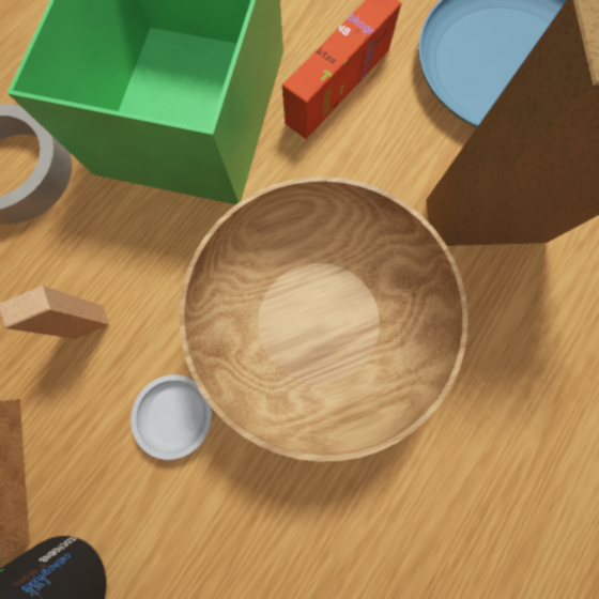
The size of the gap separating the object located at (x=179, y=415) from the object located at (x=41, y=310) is 61 mm.
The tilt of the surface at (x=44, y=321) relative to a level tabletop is 90°.
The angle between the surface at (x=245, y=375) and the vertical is 43°.
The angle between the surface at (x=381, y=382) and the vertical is 47°.
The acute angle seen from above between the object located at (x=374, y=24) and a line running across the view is 50°.
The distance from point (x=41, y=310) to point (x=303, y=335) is 172 mm.
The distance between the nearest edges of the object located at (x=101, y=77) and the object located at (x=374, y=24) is 19 mm.
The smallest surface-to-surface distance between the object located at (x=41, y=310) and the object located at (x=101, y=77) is 109 mm.
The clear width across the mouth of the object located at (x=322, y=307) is 173 mm.
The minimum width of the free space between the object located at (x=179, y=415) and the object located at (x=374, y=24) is 224 mm.
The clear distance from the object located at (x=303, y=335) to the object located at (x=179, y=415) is 27 mm.
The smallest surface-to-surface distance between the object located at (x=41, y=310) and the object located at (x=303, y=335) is 77 mm.
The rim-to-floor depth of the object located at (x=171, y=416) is 9 mm.
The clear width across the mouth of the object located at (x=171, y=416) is 51 mm.
